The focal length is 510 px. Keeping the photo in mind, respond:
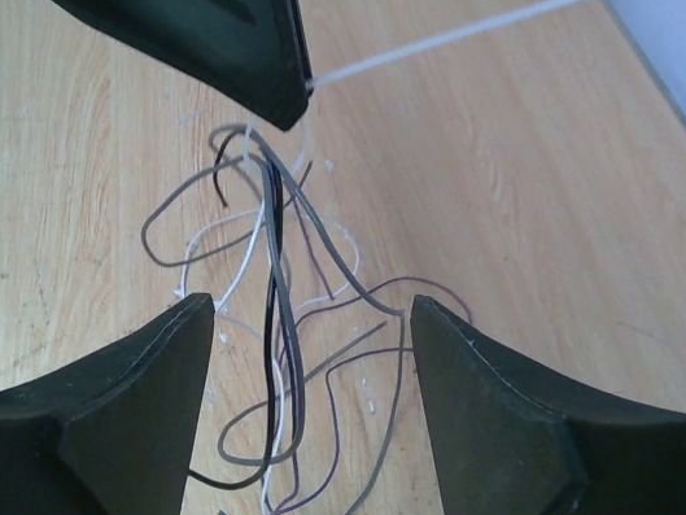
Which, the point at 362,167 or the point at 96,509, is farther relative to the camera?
the point at 362,167

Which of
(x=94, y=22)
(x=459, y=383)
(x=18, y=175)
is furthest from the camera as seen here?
(x=18, y=175)

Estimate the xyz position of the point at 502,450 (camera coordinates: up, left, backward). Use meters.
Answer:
(-0.032, -0.026, -0.085)

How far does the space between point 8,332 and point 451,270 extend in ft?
1.038

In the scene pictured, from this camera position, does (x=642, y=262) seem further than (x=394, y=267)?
Yes

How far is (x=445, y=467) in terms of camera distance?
0.398 feet

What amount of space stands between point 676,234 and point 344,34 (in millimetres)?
365

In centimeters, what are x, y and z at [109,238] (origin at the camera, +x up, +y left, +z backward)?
(1.4, 17.0, -36.3)

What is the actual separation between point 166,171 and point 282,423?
0.213 meters

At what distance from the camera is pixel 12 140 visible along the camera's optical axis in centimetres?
38.4

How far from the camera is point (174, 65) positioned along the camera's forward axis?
14.8cm

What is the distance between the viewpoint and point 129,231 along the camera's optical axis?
36.9 cm

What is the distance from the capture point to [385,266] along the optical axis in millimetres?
396

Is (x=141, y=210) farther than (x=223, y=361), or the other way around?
(x=141, y=210)

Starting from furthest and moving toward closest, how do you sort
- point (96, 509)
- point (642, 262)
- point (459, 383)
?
point (642, 262) > point (459, 383) > point (96, 509)

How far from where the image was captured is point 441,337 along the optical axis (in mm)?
125

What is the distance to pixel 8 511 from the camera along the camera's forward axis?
58 mm

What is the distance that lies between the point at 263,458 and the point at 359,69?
349 mm

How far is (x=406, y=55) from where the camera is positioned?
50.6cm

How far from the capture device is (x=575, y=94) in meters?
0.529

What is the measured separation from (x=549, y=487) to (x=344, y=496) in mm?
278

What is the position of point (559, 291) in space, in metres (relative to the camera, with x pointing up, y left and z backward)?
(-0.027, -0.174, -0.415)

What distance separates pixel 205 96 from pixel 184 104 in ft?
0.065
